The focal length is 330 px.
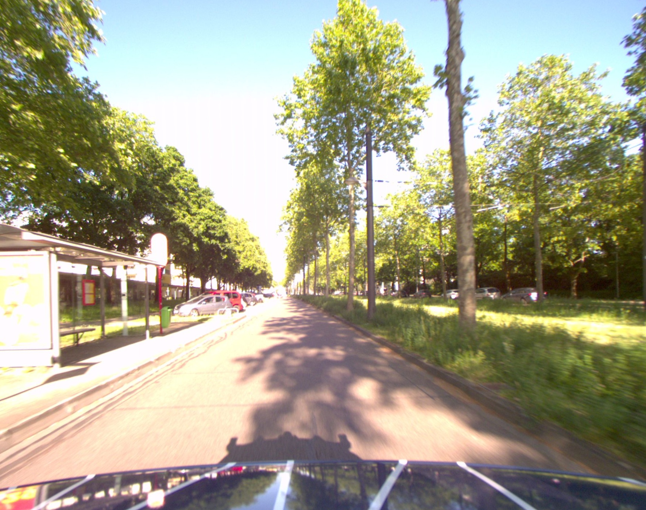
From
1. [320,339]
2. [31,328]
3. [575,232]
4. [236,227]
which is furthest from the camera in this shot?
[236,227]

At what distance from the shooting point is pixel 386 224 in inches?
1889

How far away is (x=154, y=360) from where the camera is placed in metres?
7.31

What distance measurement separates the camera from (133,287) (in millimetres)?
52240

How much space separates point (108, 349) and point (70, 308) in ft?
4.88

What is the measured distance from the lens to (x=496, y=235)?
4027cm

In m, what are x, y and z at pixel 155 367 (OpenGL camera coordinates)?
(-3.77, -2.51, -6.88)

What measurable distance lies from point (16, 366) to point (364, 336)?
915 cm

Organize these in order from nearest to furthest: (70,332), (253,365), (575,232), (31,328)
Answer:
1. (31,328)
2. (253,365)
3. (70,332)
4. (575,232)

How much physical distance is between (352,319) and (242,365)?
26.2 ft

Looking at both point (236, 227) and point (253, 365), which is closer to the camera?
point (253, 365)

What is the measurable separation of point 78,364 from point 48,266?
238 centimetres

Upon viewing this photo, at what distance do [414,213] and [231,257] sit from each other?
22.1 meters

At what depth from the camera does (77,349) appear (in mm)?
8313

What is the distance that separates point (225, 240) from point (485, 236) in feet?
94.3

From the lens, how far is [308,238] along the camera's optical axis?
4915cm

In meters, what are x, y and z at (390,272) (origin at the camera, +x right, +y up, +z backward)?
(14.84, -4.30, -78.26)

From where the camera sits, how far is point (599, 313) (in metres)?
16.2

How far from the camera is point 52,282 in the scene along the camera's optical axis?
5781 mm

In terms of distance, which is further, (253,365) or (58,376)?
(253,365)

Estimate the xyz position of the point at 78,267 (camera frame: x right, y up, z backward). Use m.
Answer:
(-6.85, -0.34, -8.65)

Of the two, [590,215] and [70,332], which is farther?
[590,215]

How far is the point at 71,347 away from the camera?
8.15m
